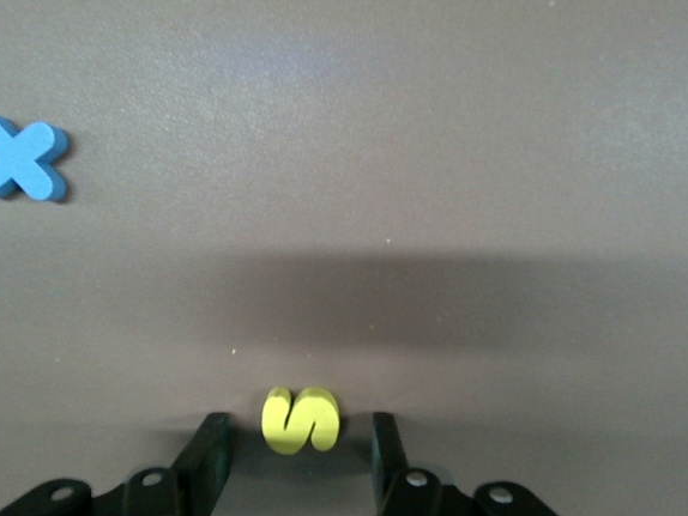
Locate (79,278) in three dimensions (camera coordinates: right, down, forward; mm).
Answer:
(-84, 6, 144)

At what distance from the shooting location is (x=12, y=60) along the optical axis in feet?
0.448

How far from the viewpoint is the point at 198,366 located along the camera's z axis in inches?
5.87

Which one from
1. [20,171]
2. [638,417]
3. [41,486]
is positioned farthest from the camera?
[638,417]

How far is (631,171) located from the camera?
148 mm

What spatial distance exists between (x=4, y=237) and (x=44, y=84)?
0.161ft

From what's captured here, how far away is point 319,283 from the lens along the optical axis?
0.148 m

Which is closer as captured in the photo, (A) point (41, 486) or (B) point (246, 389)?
(A) point (41, 486)

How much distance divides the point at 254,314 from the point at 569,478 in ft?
0.399

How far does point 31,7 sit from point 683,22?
0.195 m

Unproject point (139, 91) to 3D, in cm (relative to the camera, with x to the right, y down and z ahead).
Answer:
(-6.2, -5.0, 13.9)

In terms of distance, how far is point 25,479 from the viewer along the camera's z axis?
0.496ft

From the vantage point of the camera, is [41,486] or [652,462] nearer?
[41,486]

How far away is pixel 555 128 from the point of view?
0.476 ft

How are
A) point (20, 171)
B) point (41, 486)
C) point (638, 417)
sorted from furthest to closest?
point (638, 417)
point (20, 171)
point (41, 486)

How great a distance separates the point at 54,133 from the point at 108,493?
101 millimetres

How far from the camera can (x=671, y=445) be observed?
6.24 inches

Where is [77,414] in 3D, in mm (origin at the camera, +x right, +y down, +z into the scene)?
(-89, 52, 149)

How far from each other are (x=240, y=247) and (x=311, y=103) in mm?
49

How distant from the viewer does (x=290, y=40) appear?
0.139m

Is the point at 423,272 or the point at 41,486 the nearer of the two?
the point at 41,486

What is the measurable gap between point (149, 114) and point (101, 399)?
0.093 metres

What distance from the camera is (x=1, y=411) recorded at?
0.148 m
